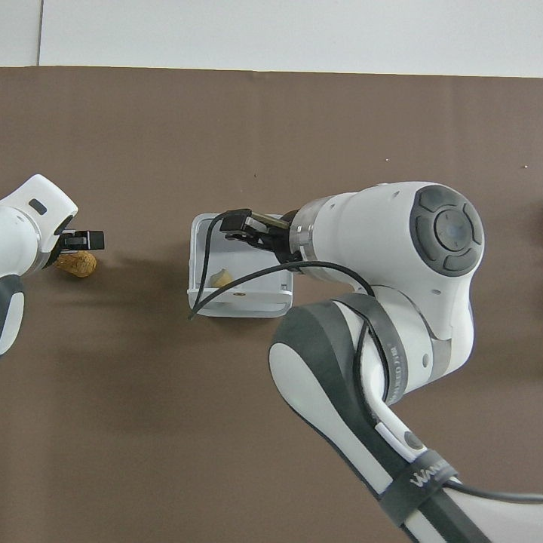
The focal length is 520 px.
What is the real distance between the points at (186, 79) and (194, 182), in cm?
19.2
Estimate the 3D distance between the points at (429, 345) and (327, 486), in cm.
50.7
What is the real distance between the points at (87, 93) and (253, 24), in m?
0.324
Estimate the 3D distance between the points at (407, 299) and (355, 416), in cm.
11.0
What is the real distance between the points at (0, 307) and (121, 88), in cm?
53.5
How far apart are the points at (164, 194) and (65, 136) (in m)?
0.204
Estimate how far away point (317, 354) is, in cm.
38.8
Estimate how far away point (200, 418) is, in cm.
84.9
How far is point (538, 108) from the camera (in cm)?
92.9
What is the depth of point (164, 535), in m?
0.819
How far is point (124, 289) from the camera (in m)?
0.872
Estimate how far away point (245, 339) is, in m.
0.862
